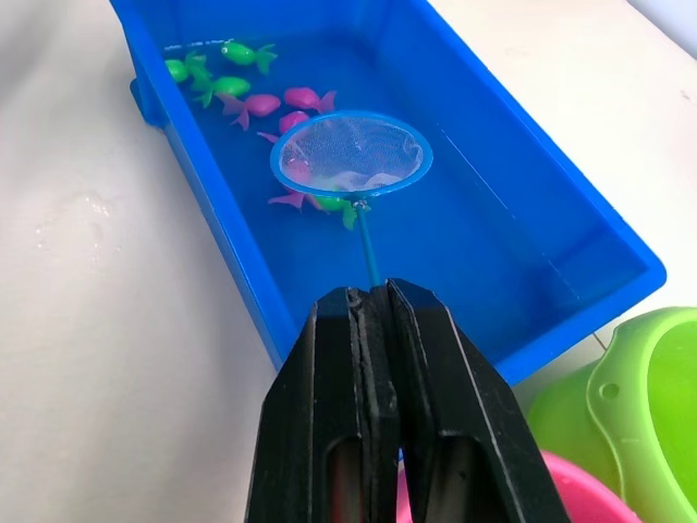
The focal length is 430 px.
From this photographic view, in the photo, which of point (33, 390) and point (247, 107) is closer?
point (33, 390)

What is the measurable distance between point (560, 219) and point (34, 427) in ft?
0.94

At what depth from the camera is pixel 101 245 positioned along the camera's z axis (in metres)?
0.23

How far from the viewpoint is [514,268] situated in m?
0.27

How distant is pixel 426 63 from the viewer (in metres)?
0.28

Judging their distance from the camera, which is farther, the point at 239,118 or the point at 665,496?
the point at 239,118

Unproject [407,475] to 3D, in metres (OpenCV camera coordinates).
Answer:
(0.009, 0.033, 0.064)

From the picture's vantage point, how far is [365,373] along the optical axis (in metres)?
0.06

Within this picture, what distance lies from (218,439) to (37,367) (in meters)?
0.09

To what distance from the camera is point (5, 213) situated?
225mm

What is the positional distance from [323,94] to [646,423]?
0.26m

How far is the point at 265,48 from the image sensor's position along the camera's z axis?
298mm

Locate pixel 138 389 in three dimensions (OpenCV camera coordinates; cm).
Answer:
(-10.0, 6.3, 20.1)

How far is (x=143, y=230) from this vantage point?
0.773 ft

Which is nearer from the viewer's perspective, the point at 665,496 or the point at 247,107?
the point at 665,496

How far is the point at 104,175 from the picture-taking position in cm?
24.7

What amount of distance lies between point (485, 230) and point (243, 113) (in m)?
0.17

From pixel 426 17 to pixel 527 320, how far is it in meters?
0.20

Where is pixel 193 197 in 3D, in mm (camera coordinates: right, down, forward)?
(-91, -35, 249)

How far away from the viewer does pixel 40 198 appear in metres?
0.23
